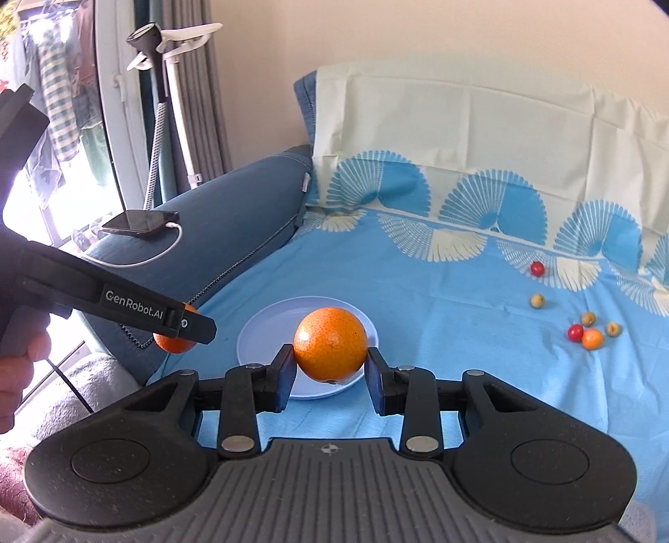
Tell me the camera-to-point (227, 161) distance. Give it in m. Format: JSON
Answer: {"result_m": 1.120}
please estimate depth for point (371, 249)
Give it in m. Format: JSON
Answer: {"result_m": 0.645}
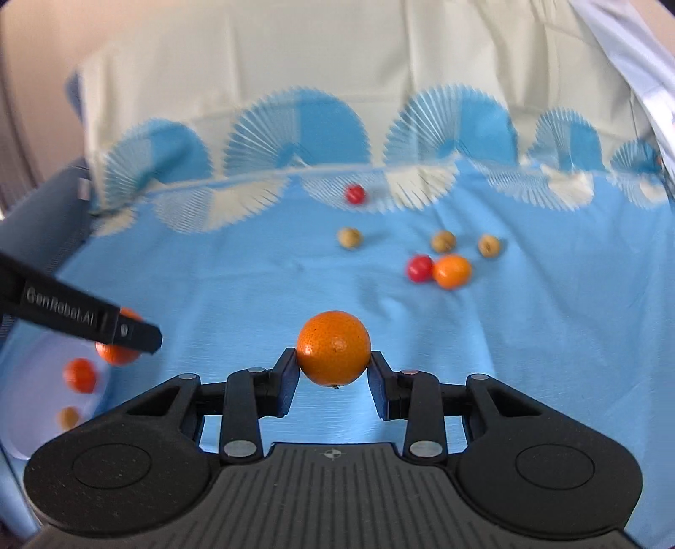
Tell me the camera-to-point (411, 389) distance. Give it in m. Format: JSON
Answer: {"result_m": 0.095}
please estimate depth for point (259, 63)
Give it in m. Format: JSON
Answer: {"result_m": 0.448}
